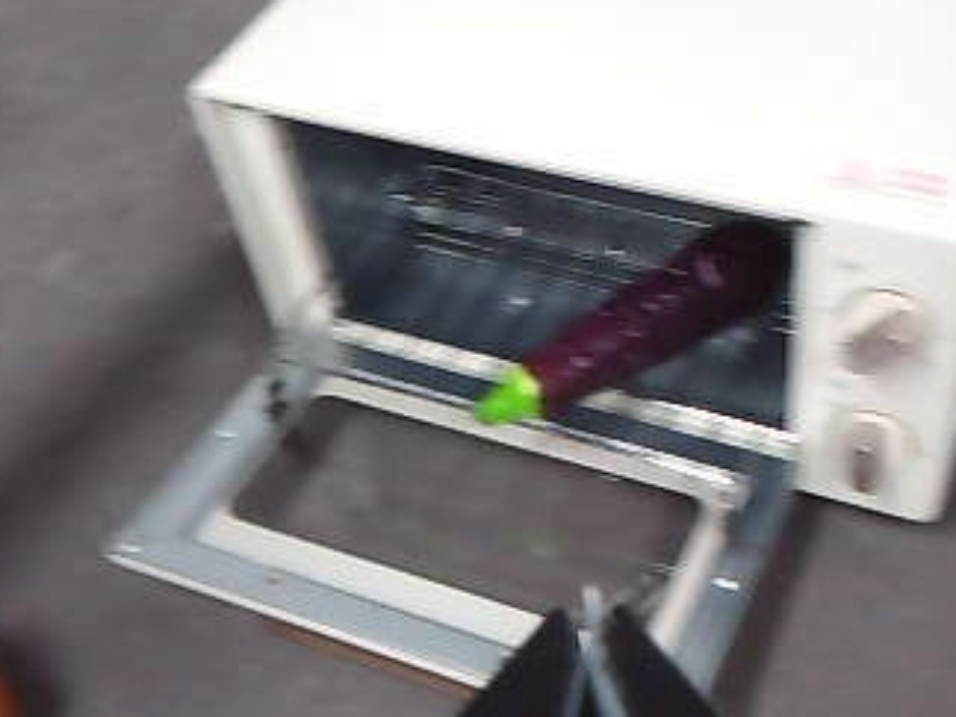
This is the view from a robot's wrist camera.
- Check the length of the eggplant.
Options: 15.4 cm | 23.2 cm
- 15.4 cm
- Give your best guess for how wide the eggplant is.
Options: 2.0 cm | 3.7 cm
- 3.7 cm
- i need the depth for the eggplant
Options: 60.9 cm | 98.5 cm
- 60.9 cm
